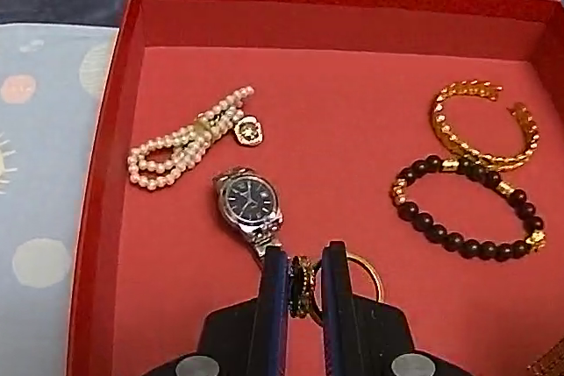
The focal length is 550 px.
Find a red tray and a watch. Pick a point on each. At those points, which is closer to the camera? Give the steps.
Red tray: at (346, 60), depth ≈ 29.8 cm
Watch: at (249, 203), depth ≈ 20.9 cm
Compare the depths: 20.9 < 29.8
Answer: watch
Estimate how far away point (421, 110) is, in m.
0.281
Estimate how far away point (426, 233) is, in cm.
23.0
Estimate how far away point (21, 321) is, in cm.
17.5
